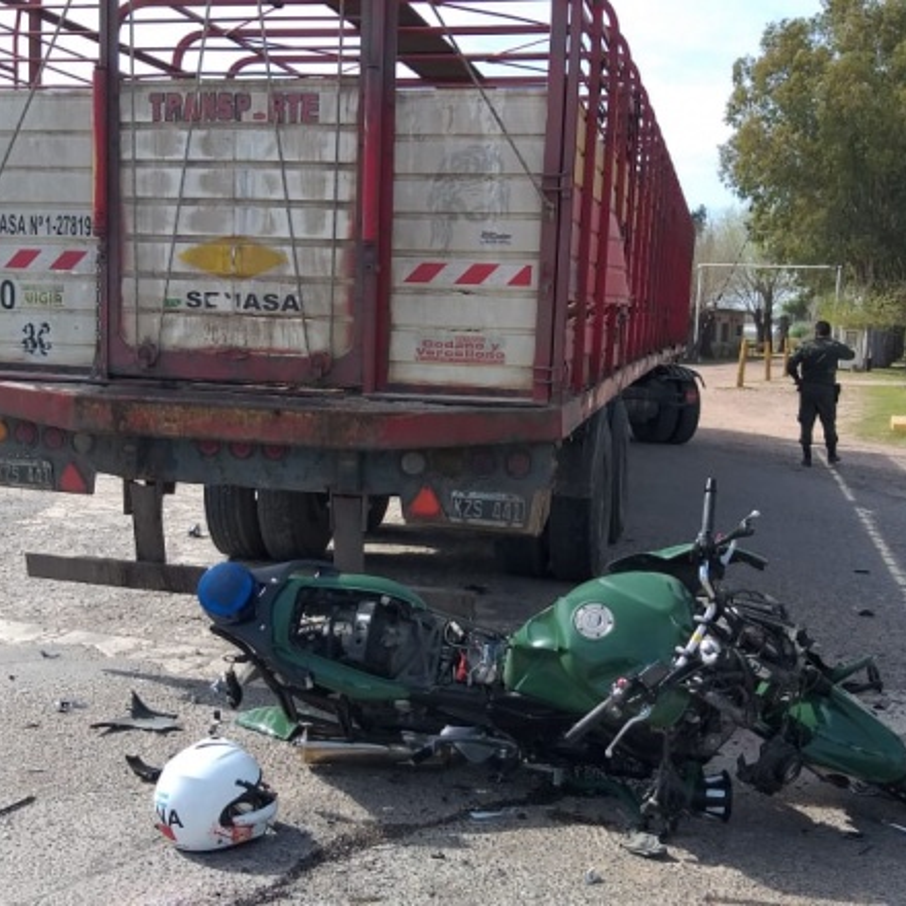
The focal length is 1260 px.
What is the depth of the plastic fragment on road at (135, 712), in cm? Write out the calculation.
Edge pixels: (90, 725), (182, 727)
True size: about 37.2 cm
Apparent size = sqrt((182 - 90)^2 + (727 - 725)^2) = 92 px
Distance = focal length * true size / apparent size = 1260 * 37.2 / 92 = 509.5 cm
